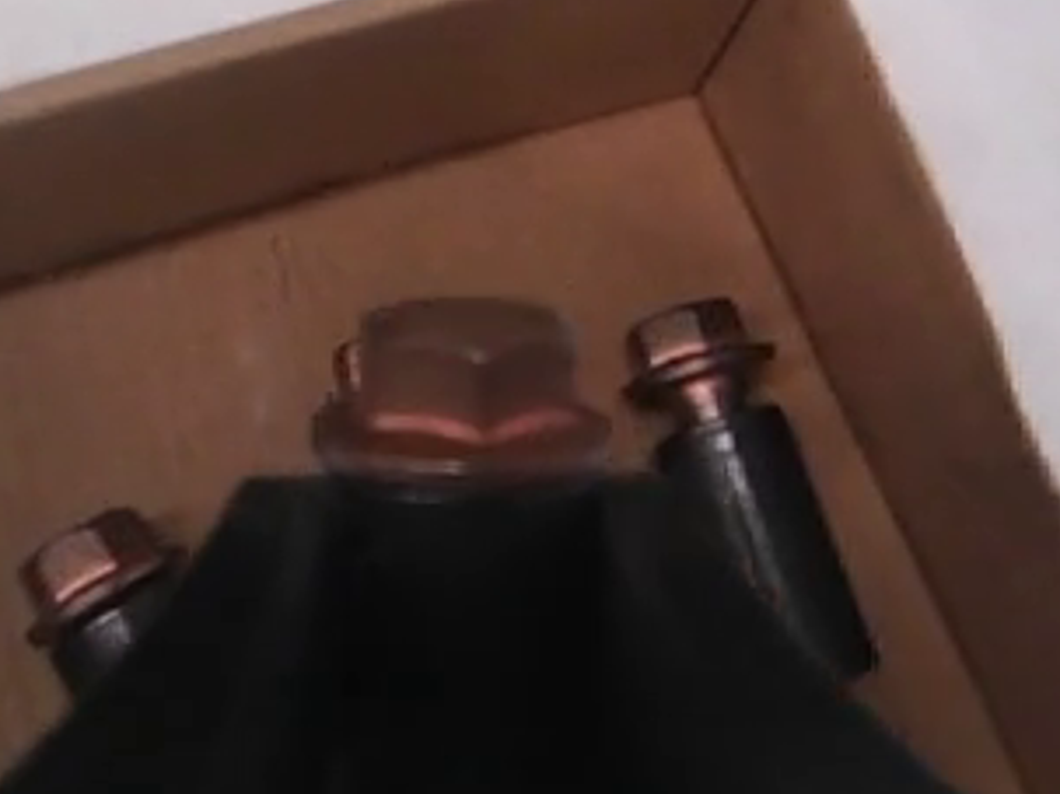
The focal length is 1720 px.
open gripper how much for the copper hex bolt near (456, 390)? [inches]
0.6 inches
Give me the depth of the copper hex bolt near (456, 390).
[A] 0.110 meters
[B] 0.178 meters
A
